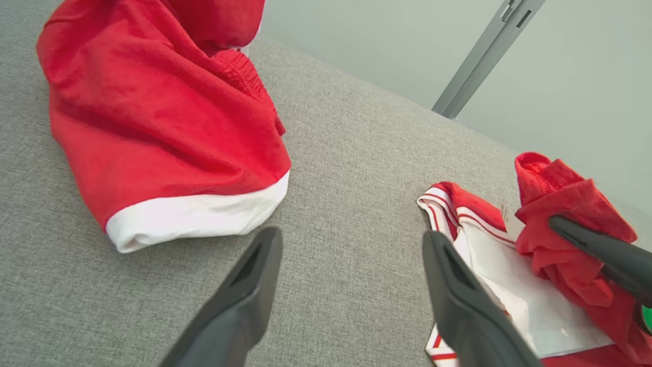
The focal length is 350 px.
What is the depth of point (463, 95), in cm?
71.7
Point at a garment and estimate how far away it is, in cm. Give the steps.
Location: (169, 127)
Opposite edges: (50, 119), (266, 93)
Span in pixels = sqrt((266 - 50)**2 + (119 - 93)**2) = 218 px
True span ~ 12.1 cm
Depth = focal length * true span / span in pixels = 350 * 12.1 / 218 = 19.4 cm
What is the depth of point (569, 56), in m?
0.656
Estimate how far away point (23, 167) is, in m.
0.183
